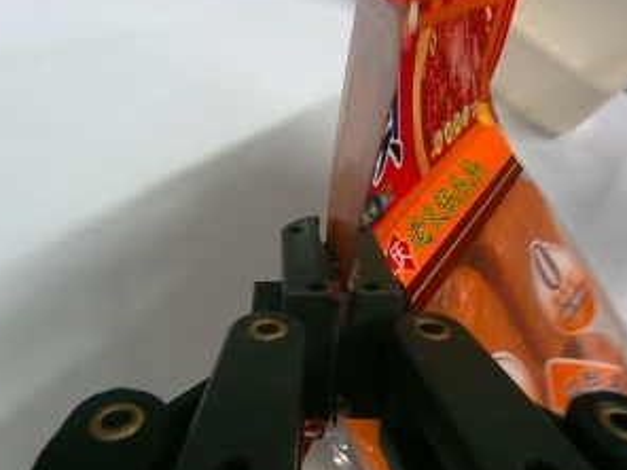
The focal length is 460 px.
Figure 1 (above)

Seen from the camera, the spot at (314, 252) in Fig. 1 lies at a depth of 4 inches.
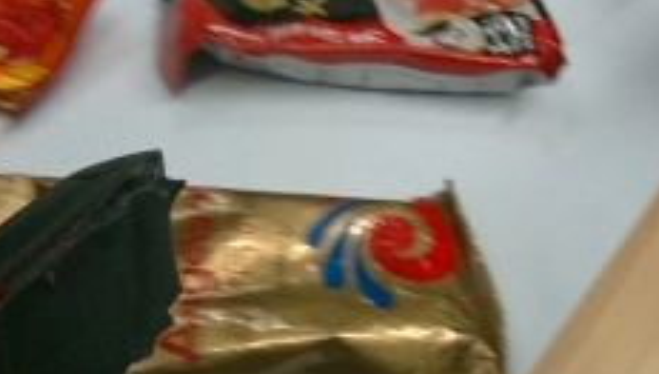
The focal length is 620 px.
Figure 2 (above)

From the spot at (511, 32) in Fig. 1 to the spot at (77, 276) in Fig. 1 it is 13 inches.
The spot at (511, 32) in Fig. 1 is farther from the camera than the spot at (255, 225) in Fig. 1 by 5 inches.
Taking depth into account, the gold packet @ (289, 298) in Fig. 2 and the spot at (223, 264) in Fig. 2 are 1 inch apart.
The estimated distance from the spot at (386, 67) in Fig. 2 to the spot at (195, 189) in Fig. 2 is 5 inches.
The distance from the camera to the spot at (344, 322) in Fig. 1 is 3 inches.
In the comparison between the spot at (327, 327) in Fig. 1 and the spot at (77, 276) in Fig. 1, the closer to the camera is the spot at (327, 327) in Fig. 1.
